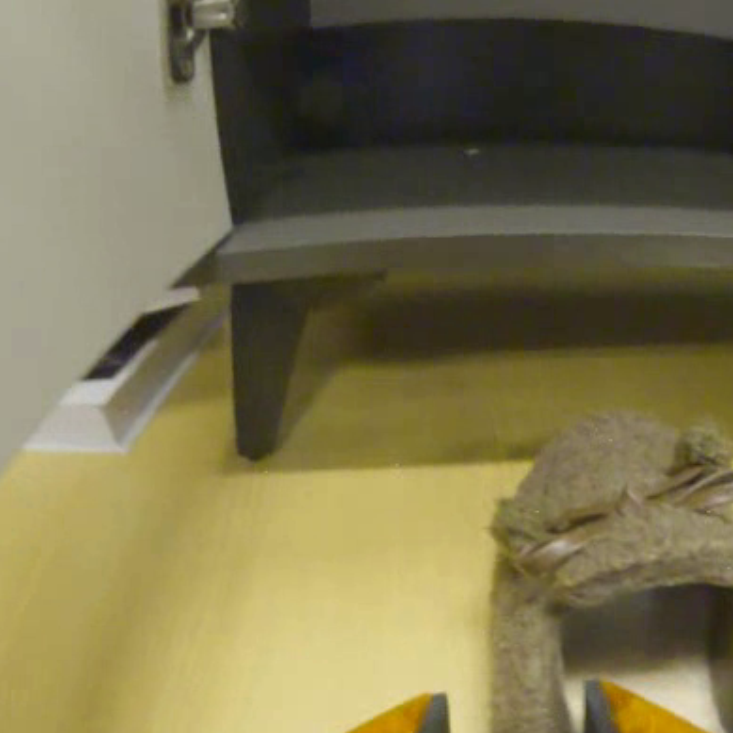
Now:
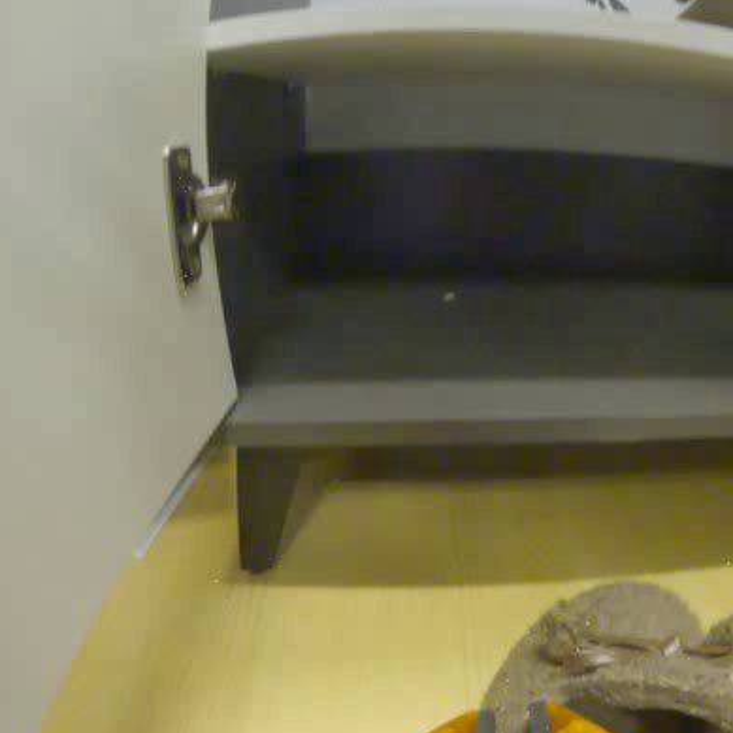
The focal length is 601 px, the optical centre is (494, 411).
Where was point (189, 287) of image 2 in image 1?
[179, 87]
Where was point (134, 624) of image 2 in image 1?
[113, 523]
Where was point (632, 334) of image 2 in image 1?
[678, 182]
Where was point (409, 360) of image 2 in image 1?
[431, 196]
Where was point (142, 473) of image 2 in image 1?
[100, 284]
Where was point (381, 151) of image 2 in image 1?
[391, 23]
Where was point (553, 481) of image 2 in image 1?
[592, 352]
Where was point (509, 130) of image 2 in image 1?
[528, 1]
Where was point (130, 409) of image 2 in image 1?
[92, 204]
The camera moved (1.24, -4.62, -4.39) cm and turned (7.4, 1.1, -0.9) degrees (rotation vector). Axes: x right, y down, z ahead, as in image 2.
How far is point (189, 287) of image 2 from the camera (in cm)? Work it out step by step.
Same point in image 1: (179, 87)
Lens distortion: too large to triangulate
Depth by eye ≈ 21.5 cm
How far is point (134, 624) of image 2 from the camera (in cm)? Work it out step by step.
Same point in image 1: (113, 523)
Lens distortion: too large to triangulate
Depth by eye ≈ 27.3 cm
